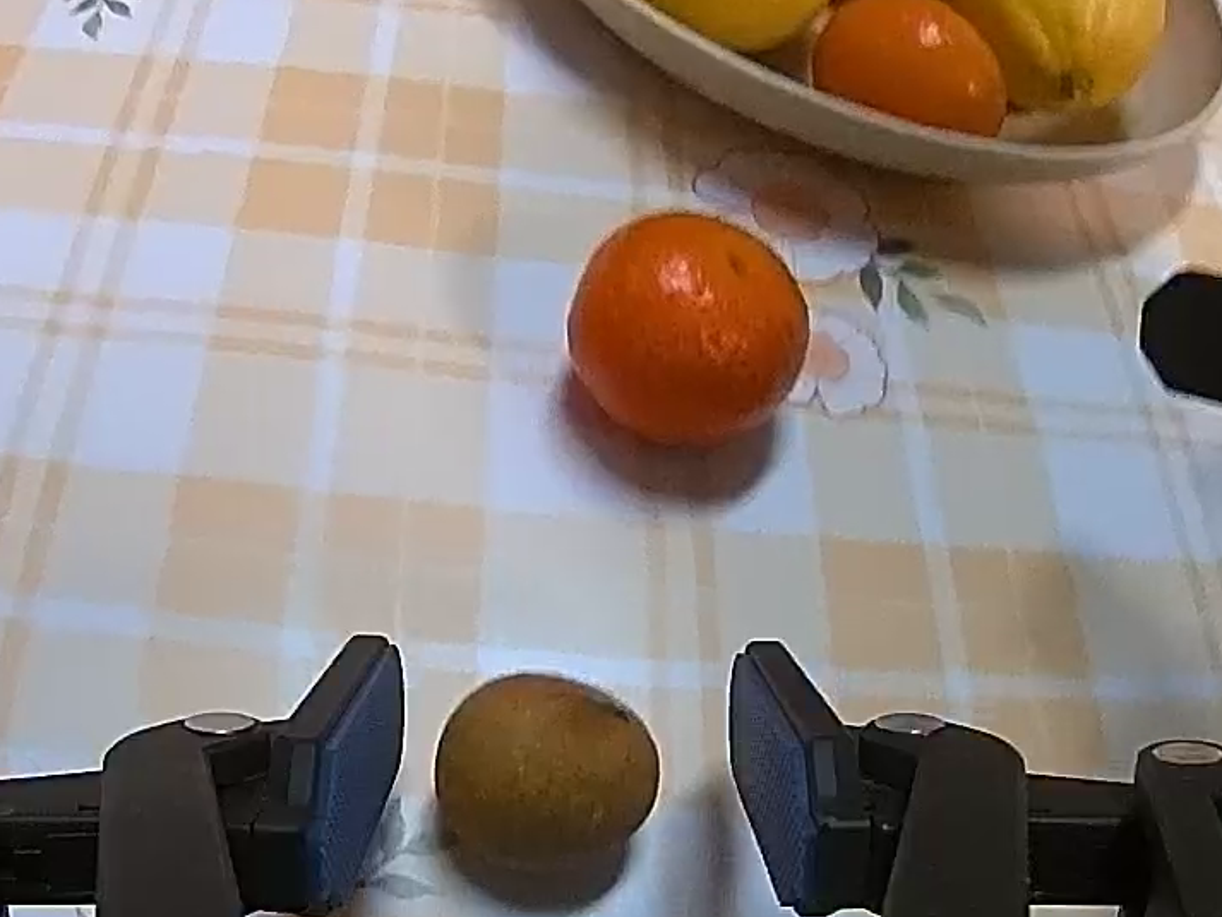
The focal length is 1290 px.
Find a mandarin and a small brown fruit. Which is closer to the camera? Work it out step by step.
Mandarin: at (686, 323), depth: about 19.7 cm
Small brown fruit: at (544, 772), depth: about 15.1 cm
Comparison: 15.1 < 19.7
Closer to the camera: small brown fruit
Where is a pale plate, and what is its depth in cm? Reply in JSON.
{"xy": [1181, 89], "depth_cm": 29.3}
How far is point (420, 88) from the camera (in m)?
0.268
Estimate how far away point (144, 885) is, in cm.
7.8
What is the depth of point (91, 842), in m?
0.094
